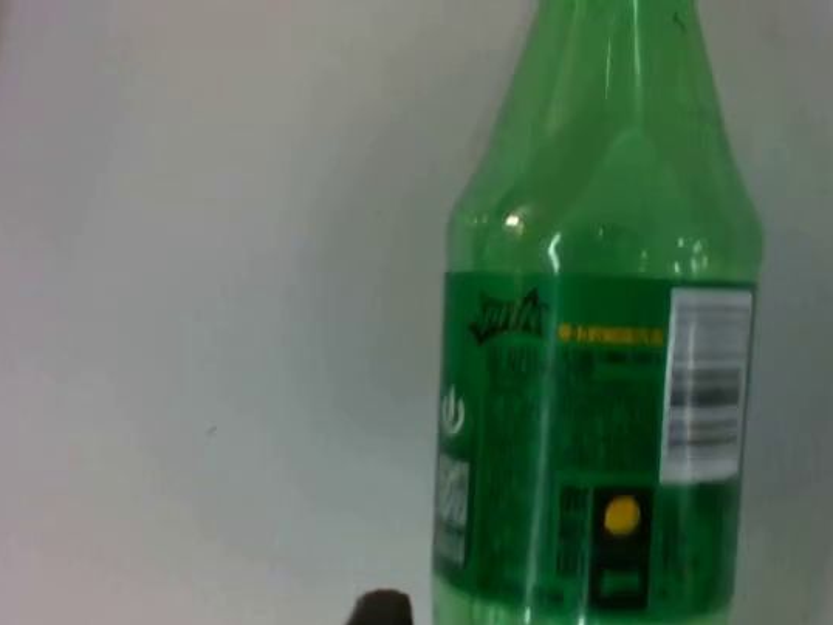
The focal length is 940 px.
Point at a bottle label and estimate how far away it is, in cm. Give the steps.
Position in the image: (592, 395)
Opposite edges: (581, 612), (601, 278)
Size in pixels = √((601 − 581)² + (612 − 278)²) = 335 px
Actual size ≈ 5.8 cm
Depth = focal length × actual size ÷ size in pixels = 940 × 5.8 ÷ 335 = 16.3 cm
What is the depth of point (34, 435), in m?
0.226
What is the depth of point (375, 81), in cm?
21.6
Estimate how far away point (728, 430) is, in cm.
16.7
